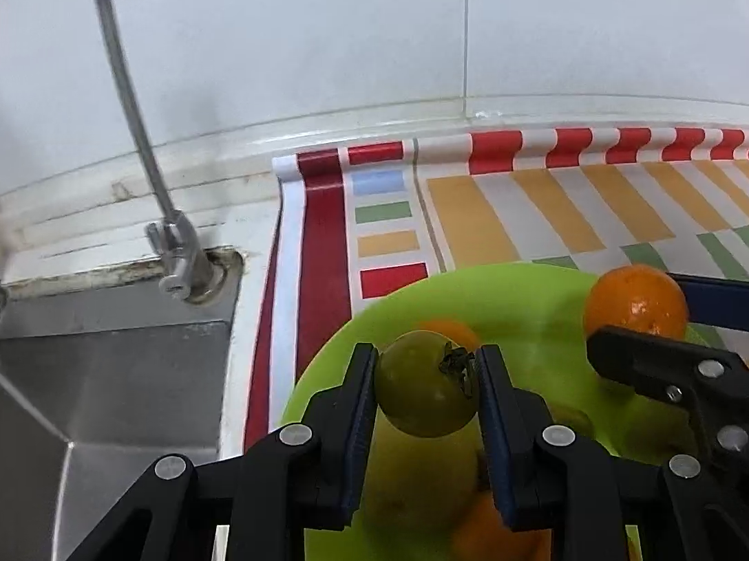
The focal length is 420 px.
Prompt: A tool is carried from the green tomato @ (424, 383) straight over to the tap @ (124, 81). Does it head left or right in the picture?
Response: left

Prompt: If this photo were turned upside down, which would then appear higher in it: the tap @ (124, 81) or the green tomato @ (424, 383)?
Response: the green tomato

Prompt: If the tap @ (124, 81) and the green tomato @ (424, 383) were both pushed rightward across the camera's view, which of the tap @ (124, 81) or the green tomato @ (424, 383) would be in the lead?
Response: the green tomato

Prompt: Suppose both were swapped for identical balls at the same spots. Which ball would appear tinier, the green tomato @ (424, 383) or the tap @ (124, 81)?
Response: the tap

